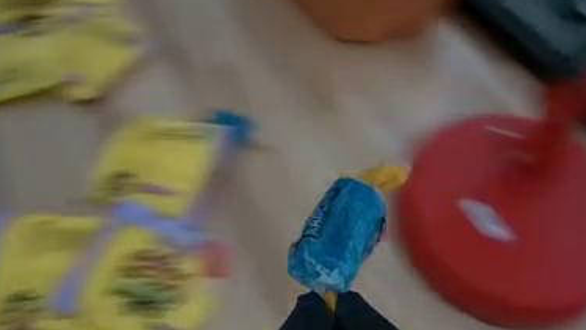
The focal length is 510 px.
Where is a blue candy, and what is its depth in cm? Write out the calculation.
Location: (344, 225)
Opposite edges: (308, 218), (368, 254)
Size in the image = √((368 − 308)² + (254 − 218)²) = 70 px
Real size ≈ 1.6 cm
Distance from the camera = focal length × real size ÷ size in the image = 510 × 1.6 ÷ 70 = 11.7 cm
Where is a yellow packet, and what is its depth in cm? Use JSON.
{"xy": [159, 157], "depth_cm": 32.8}
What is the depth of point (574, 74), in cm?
37.7
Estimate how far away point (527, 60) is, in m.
0.40
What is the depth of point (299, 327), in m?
0.09
